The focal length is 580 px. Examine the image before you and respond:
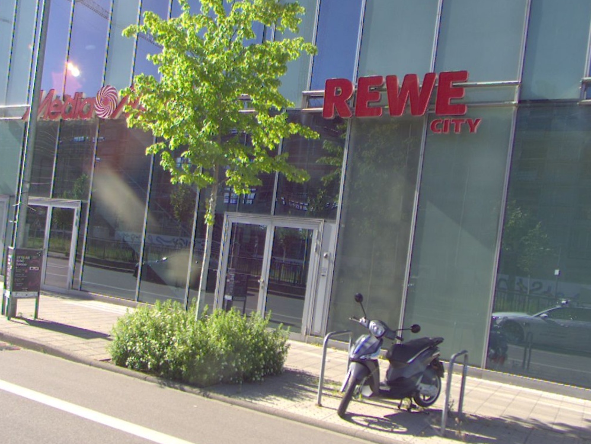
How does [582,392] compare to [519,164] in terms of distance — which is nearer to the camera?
[582,392]

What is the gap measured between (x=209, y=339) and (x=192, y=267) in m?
5.60

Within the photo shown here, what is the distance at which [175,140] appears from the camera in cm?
821

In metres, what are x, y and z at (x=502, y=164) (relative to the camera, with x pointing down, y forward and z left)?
(-0.93, 10.47, -3.53)

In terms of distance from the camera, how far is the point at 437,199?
1089 cm

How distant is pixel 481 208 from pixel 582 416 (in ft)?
12.2

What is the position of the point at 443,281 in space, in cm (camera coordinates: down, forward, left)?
(103, 1064, -262)

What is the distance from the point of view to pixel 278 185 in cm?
1252

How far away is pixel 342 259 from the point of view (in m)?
11.7

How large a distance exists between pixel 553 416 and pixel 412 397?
2.18 metres

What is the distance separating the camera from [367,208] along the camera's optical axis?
11.6m

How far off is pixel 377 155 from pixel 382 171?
33 centimetres

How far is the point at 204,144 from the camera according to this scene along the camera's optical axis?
850 cm

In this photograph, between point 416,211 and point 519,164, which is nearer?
point 519,164

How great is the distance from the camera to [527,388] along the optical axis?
9.75m

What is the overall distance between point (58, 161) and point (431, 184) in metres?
10.1

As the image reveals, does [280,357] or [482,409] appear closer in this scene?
[482,409]

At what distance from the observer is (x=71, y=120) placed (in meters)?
15.1

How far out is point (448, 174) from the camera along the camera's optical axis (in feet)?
35.6

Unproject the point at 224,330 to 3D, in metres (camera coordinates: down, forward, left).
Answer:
(1.41, 7.77, 0.96)

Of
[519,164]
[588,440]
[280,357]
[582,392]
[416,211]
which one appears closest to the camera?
[588,440]

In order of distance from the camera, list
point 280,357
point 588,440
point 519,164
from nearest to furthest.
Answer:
point 588,440
point 280,357
point 519,164

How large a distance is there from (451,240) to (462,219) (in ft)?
1.31
